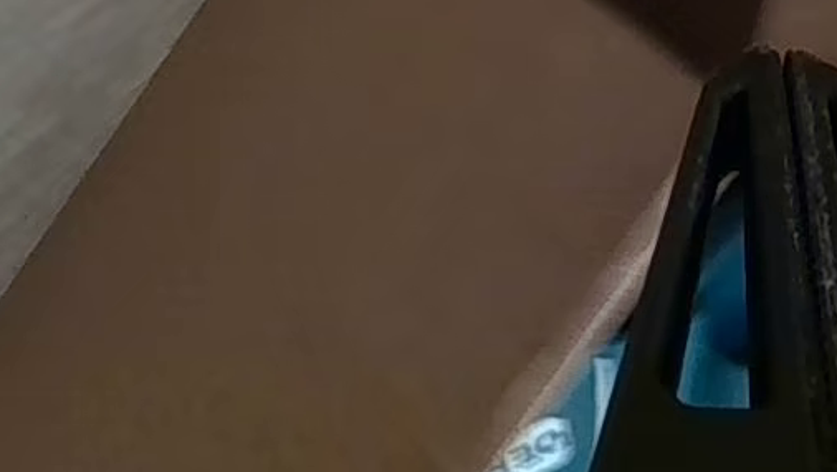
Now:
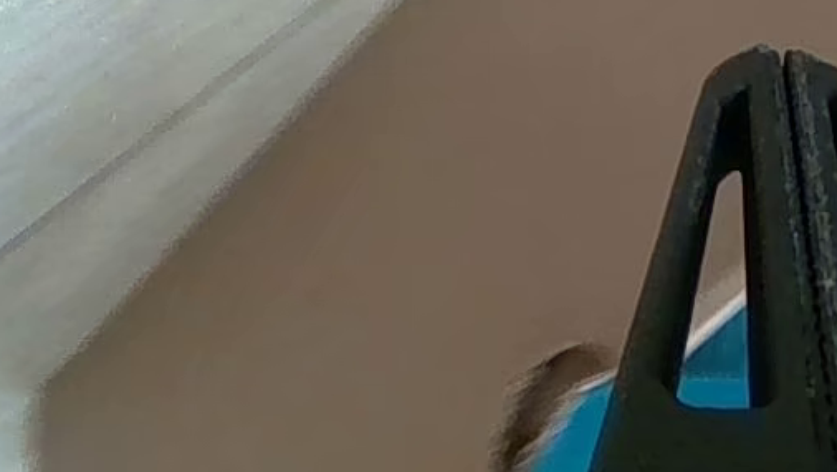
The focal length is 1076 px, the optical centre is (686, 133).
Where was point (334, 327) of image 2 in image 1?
out of view
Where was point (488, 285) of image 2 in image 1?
out of view
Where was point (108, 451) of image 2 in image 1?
out of view
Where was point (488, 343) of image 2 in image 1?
out of view
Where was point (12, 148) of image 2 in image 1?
out of view
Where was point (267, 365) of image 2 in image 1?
out of view
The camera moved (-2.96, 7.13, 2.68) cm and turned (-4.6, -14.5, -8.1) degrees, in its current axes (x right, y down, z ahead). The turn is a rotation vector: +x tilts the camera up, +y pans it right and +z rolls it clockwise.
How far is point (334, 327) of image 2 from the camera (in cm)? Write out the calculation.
In image 1: out of view, so can't triangulate
Depth ≈ 19.1 cm
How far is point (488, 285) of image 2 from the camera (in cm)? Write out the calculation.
In image 1: out of view, so can't triangulate
Depth ≈ 17.2 cm
